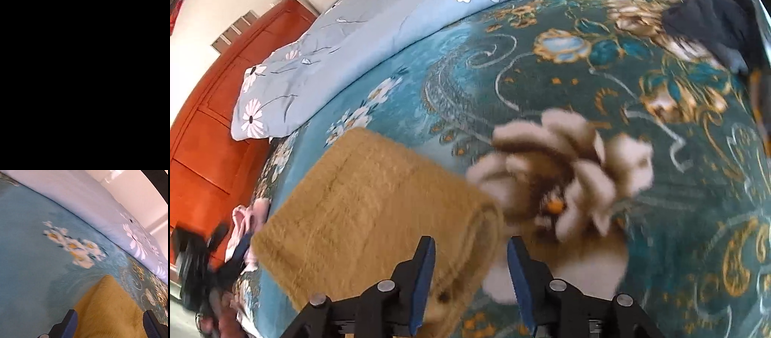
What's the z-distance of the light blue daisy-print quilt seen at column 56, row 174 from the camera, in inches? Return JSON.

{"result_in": 20.5}

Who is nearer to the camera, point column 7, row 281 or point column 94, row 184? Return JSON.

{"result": "point column 7, row 281"}

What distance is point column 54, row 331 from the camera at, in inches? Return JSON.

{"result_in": 3.2}

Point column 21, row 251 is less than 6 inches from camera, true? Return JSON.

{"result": false}

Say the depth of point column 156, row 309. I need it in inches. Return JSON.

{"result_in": 18.7}

